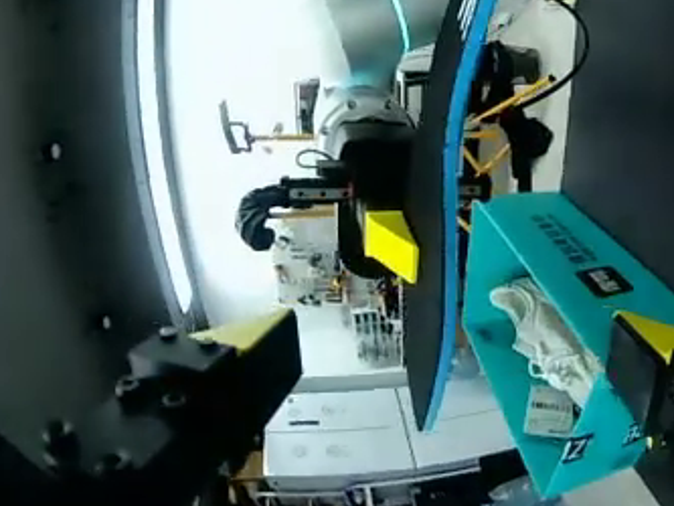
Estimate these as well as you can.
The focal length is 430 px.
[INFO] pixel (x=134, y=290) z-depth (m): 3.41
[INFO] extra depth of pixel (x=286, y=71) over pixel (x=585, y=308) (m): 2.46
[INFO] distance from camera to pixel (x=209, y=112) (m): 3.03
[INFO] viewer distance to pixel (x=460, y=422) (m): 3.06
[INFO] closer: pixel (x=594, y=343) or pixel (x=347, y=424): pixel (x=594, y=343)
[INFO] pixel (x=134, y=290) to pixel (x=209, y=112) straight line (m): 1.63
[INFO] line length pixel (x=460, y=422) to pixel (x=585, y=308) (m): 3.02
